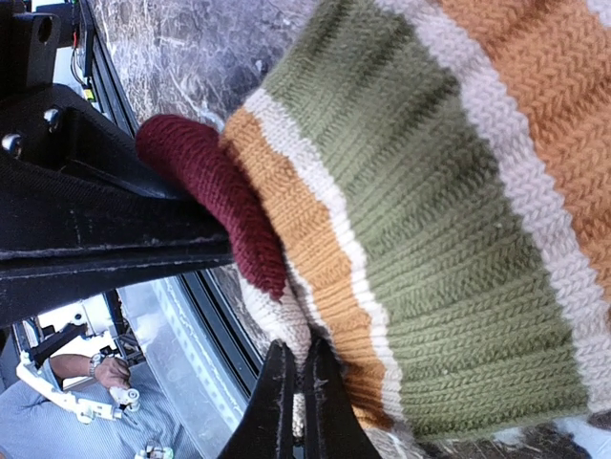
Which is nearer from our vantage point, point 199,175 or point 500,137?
point 500,137

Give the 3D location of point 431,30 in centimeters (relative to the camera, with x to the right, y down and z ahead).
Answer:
(1.8, -2.7, 3.6)

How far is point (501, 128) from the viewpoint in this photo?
33 mm

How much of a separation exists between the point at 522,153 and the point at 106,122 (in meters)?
0.100

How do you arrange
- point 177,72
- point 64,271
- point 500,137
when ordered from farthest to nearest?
point 177,72
point 64,271
point 500,137

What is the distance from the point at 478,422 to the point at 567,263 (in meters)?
0.030

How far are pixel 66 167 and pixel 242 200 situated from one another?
6.2 centimetres

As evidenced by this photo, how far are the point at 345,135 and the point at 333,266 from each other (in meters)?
0.026

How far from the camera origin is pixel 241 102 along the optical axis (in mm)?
96

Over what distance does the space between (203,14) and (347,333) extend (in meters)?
0.114

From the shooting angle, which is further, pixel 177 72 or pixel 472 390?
pixel 177 72

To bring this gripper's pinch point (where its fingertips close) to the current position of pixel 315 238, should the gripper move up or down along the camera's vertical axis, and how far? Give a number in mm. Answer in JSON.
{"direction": "up", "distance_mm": 28}

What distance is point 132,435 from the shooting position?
78.5 cm

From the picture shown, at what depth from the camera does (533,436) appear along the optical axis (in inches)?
1.93

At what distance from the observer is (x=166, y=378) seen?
394mm

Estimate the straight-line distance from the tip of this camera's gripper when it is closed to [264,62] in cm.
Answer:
7.7

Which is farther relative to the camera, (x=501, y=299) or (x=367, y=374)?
(x=367, y=374)

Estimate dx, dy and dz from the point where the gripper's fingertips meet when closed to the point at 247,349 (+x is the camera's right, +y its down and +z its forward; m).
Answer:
(-0.024, 0.026, 0.065)

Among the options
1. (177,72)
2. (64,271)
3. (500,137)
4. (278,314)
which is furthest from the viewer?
(177,72)

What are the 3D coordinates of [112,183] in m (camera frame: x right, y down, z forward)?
(-0.054, -0.014, 0.085)

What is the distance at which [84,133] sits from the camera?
7.9cm

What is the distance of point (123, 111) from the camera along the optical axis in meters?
0.208

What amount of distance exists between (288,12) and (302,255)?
60 mm

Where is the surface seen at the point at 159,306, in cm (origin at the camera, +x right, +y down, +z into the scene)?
(-11.5, 6.4, 25.4)

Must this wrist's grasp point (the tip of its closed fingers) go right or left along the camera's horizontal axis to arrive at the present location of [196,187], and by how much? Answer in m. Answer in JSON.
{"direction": "left", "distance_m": 0.025}

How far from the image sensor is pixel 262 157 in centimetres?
7.0

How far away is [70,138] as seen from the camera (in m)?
0.079
